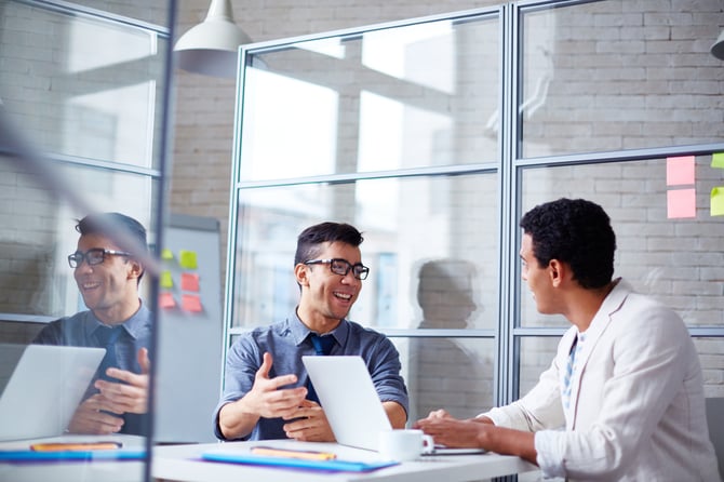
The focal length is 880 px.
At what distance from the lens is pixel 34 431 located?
94 centimetres

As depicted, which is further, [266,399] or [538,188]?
[538,188]

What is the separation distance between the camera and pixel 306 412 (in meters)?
2.08

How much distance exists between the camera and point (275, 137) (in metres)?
3.62

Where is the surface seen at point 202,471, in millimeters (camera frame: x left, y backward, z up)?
(287, -1586, -416)

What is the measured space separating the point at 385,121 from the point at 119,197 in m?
4.00

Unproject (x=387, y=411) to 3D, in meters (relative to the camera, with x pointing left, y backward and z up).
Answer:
(-0.07, -2.30, -0.44)

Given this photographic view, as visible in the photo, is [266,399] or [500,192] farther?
[500,192]

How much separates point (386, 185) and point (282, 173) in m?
1.17

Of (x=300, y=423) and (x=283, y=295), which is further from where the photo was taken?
(x=283, y=295)

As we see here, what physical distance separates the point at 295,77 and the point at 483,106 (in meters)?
1.42

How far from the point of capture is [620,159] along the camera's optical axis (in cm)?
267

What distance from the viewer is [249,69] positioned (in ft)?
11.7

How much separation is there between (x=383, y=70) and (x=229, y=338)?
199cm

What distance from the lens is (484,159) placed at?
4859mm

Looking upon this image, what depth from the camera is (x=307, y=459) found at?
1618 mm

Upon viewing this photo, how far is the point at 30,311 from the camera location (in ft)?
3.41

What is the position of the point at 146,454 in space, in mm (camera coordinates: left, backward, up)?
(200, -817, -198)

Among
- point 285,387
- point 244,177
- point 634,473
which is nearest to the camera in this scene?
point 634,473

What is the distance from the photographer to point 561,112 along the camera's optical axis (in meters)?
4.56

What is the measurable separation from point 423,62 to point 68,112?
13.4 feet

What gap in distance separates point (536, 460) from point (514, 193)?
1.11m

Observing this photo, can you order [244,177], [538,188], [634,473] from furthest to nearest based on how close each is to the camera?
1. [538,188]
2. [244,177]
3. [634,473]
